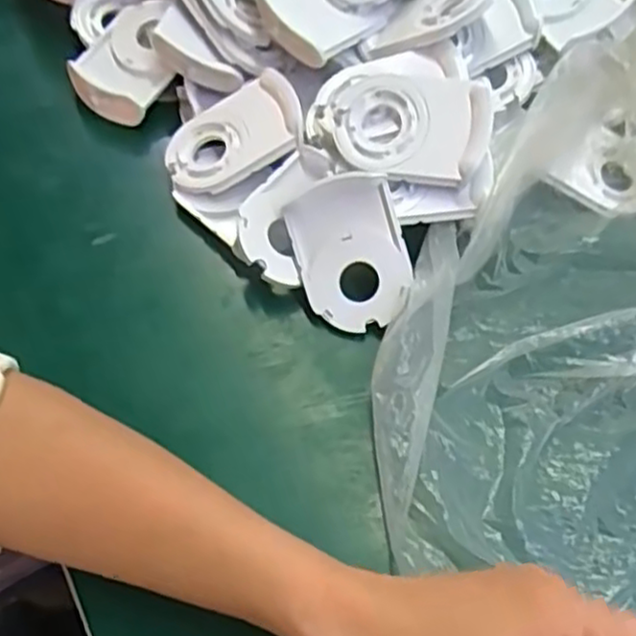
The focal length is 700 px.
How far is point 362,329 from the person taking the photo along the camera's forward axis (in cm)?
39.1

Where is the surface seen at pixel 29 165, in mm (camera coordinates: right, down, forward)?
(-172, -86, 459)

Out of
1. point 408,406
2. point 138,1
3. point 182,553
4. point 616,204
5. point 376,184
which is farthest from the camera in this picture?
point 138,1

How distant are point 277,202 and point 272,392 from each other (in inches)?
4.22

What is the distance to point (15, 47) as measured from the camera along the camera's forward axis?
1.695ft

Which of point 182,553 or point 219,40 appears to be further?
point 219,40

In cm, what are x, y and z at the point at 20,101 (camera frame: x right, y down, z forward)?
(-18.5, -13.0, 49.0)

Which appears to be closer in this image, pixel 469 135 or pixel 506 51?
pixel 469 135

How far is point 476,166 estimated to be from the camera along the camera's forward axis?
1.291ft

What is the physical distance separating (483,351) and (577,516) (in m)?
0.10

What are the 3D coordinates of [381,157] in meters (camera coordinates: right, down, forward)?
(0.036, -0.083, 0.406)

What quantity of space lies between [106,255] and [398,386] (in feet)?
0.61

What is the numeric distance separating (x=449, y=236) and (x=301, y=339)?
10.0cm

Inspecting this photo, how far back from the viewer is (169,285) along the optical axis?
411mm

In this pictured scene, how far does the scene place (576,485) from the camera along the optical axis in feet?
1.10

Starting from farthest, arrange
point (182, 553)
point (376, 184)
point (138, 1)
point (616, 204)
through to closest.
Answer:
point (138, 1) → point (616, 204) → point (376, 184) → point (182, 553)

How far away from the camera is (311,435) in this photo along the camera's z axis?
1.175 ft

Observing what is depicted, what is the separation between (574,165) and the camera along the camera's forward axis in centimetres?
44.7

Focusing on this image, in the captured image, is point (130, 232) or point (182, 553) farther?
point (130, 232)

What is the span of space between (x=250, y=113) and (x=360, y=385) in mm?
176

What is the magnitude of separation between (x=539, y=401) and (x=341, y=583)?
16.9 cm

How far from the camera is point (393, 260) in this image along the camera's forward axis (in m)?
0.39

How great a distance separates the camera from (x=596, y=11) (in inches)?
18.60
